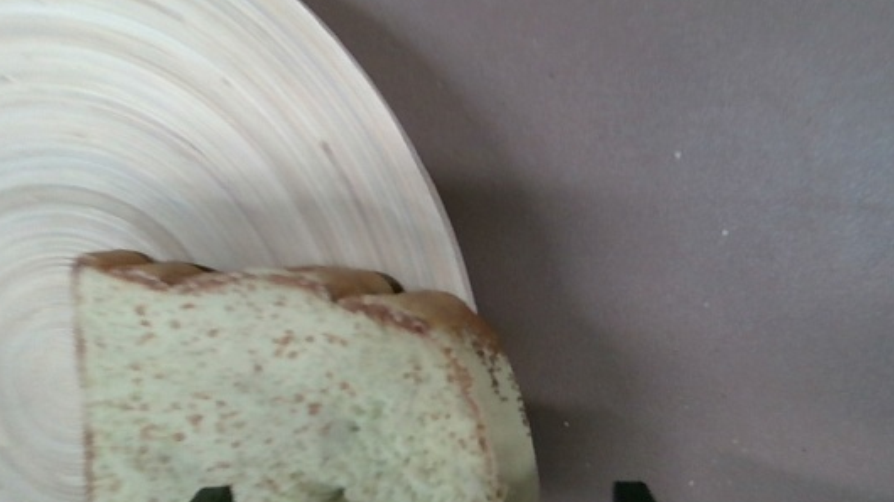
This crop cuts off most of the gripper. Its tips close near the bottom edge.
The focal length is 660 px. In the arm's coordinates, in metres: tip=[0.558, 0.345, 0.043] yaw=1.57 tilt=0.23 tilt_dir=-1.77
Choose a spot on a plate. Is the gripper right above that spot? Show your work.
Plate: at (132, 90)
Going straight down, the gripper lands at: (425, 497)
Error right in the image ≈ -0.089 m
Error up in the image ≈ 0.109 m
Image right, in the arm's axes = (cos(yaw), sin(yaw)) = (cos(1.57), sin(1.57)) = (0.001, 1.000)
Image up, in the arm's axes = (-sin(yaw), cos(yaw)) = (-1.000, 0.001)
Move = error right × image right + error up × image up = -0.089 × (0.001, 1.000) + 0.109 × (-1.000, 0.001) = (-0.109, -0.089) m
Goal = tip + move = (0.558, 0.345) + (-0.109, -0.089) = (0.449, 0.256) m
Distance to move = √((-0.109)² + (-0.089)²) = 0.141 m
Lined up (within 0.02 m)? 0.141 ≥ 0.02, so no
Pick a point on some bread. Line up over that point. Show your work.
Bread: at (353, 405)
Going straight down, the gripper lands at: (425, 497)
Error right in the image ≈ -0.015 m
Error up in the image ≈ 0.026 m
Image right, in the arm's axes = (cos(yaw), sin(yaw)) = (cos(1.57), sin(1.57)) = (0.001, 1.000)
Image up, in the arm's axes = (-sin(yaw), cos(yaw)) = (-1.000, 0.001)
Move = error right × image right + error up × image up = -0.015 × (0.001, 1.000) + 0.026 × (-1.000, 0.001) = (-0.026, -0.015) m
Goal = tip + move = (0.558, 0.345) + (-0.026, -0.015) = (0.532, 0.330) m
Distance to move = √((-0.026)² + (-0.015)²) = 0.030 m
Lined up before moving (within 0.02 m)? 0.030 ≥ 0.02, so no
